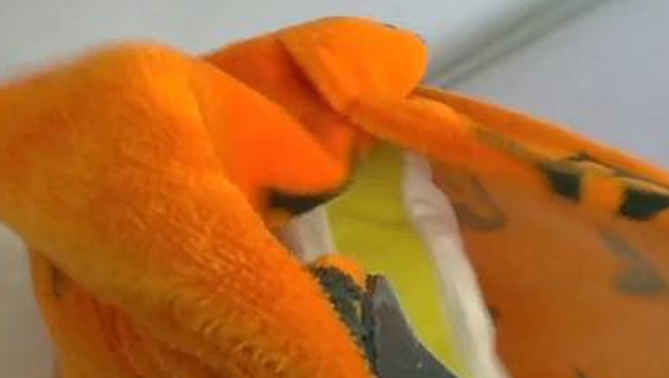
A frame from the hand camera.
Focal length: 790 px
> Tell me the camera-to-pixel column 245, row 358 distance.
Approx. 8.6 centimetres
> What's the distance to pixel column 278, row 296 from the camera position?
Approx. 9.1 centimetres
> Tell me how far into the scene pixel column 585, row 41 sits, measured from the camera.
Approx. 88.8 centimetres
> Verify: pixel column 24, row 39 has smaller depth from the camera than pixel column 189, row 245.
No
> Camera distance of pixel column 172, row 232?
Approx. 9.6 centimetres
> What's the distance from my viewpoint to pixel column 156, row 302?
Approx. 9.2 centimetres
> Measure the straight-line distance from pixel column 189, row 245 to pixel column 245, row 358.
Approx. 1.6 centimetres
